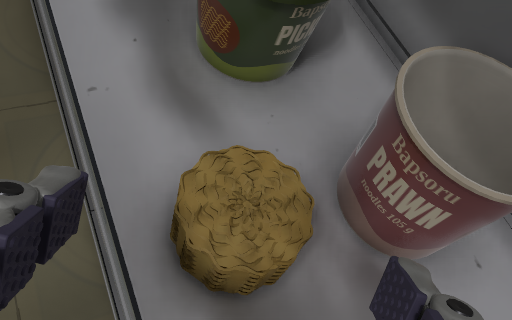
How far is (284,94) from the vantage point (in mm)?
377

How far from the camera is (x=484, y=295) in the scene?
1.040 feet

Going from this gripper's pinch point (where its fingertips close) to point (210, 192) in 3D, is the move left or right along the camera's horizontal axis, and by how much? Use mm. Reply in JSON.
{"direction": "left", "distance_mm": 20}

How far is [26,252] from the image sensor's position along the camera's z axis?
0.363ft

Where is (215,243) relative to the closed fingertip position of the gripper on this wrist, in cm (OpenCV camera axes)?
(-1.6, 1.6, 9.4)

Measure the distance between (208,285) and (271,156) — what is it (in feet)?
0.29

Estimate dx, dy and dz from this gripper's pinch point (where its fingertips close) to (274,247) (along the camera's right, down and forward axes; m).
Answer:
(0.017, 0.020, 0.102)

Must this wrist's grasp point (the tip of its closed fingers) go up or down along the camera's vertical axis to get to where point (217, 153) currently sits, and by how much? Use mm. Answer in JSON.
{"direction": "up", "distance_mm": 34}

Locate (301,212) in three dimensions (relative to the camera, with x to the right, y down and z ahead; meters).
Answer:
(0.028, 0.032, 0.265)

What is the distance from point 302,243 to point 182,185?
3.07 inches

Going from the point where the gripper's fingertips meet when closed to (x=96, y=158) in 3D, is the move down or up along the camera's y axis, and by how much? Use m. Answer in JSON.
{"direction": "up", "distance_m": 0.031}

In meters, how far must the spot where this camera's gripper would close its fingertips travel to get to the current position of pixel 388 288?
0.05

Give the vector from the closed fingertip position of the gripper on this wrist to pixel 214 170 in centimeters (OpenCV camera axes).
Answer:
(-1.9, -2.4, 12.0)

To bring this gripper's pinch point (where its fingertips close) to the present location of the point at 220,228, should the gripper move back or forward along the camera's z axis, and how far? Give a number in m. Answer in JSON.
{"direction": "forward", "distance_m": 0.101}

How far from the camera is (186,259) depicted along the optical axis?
26.0cm

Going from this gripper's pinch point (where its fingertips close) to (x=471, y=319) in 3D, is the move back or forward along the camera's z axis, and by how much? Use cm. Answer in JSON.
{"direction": "back", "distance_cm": 2.3}

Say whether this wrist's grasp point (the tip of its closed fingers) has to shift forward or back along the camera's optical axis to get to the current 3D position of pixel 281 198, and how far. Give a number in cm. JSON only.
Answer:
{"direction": "forward", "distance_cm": 12.1}

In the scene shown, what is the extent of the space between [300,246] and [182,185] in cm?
7.8

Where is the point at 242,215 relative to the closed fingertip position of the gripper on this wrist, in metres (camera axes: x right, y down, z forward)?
(-0.001, 0.002, 0.108)

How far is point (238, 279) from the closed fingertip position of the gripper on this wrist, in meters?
0.11
